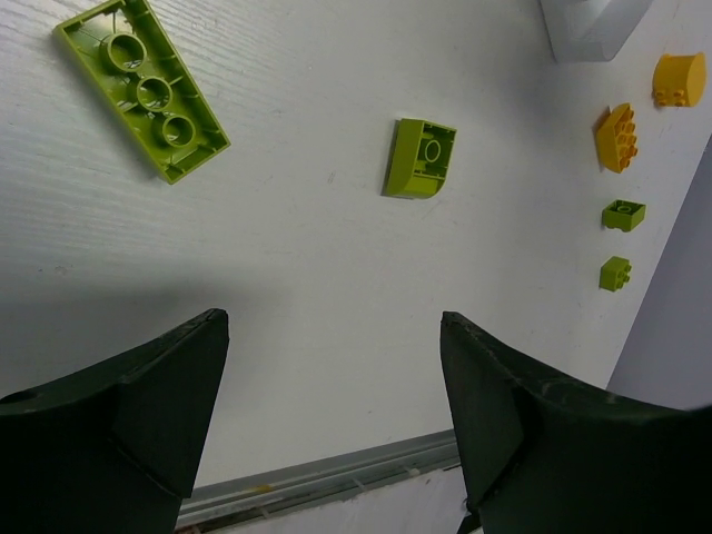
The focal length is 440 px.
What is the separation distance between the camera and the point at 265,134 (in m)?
0.220

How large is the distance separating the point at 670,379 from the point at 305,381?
0.682 meters

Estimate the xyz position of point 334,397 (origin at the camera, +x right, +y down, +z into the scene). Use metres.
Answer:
(-0.010, 0.091, 0.315)

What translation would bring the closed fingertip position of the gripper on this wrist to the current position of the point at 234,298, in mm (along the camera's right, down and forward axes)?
(-57, -2, 90)

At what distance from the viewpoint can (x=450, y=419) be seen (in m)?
0.429

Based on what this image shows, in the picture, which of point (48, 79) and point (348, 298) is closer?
point (48, 79)

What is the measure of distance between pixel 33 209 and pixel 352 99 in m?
0.163

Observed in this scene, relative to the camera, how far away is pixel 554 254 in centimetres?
45.0

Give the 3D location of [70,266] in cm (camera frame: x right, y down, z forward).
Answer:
(-11.9, -0.2, 18.6)

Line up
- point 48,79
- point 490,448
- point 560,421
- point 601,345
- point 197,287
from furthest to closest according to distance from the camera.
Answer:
point 601,345
point 197,287
point 48,79
point 490,448
point 560,421

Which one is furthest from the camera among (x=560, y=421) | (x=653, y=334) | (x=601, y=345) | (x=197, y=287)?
(x=653, y=334)

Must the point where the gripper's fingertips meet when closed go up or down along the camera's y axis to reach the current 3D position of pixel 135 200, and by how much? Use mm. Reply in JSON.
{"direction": "up", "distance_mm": 48}

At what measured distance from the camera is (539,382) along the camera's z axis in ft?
0.278

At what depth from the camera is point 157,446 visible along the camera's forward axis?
0.316 feet

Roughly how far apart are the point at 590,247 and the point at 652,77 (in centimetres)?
18.9

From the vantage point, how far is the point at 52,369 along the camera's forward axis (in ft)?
0.639

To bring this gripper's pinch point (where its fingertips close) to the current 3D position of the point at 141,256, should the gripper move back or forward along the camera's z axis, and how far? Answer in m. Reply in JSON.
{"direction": "forward", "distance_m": 0.053}

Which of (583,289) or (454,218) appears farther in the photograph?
(583,289)

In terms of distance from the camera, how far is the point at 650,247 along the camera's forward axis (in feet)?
2.043

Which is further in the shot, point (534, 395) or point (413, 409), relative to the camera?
point (413, 409)

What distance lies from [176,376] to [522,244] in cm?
36.5

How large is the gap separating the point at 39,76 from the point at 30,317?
9.7 cm

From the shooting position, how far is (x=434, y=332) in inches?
14.30

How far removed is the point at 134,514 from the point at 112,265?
0.448 feet

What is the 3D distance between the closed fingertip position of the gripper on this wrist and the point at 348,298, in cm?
14.2

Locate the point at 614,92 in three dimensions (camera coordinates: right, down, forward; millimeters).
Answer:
(261, -174, 422)

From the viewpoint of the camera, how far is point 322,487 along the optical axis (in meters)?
0.347
